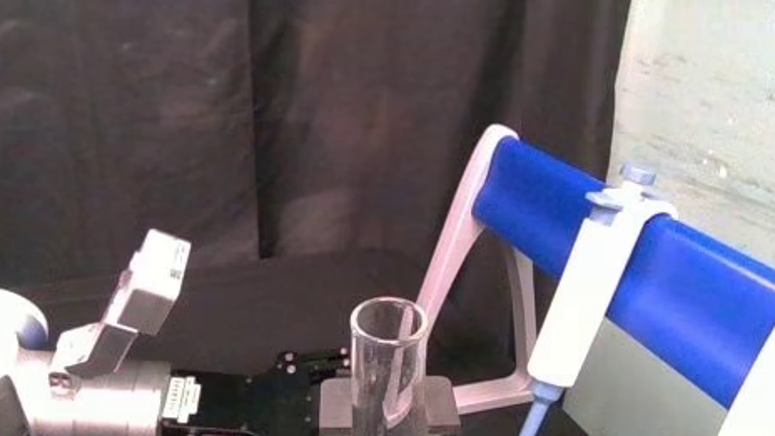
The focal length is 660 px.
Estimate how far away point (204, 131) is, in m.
0.797
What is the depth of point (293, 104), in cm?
84.0
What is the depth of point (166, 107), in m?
0.774
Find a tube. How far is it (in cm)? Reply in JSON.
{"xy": [388, 324], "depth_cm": 14.2}
